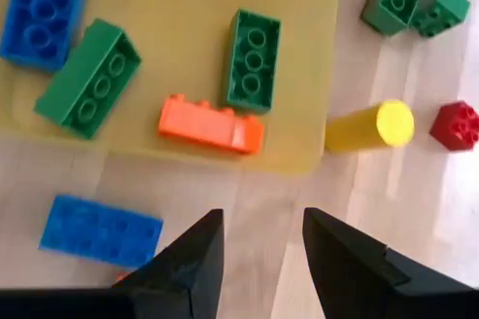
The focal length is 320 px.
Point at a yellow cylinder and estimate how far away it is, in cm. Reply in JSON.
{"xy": [368, 127], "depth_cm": 20.3}
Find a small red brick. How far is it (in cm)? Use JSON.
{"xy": [456, 124], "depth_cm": 26.5}
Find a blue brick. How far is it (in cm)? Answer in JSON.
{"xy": [39, 32], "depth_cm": 17.7}
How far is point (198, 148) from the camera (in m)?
0.22
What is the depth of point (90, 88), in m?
0.18
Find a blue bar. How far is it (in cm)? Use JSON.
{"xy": [101, 231], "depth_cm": 18.4}
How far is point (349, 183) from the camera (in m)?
0.26
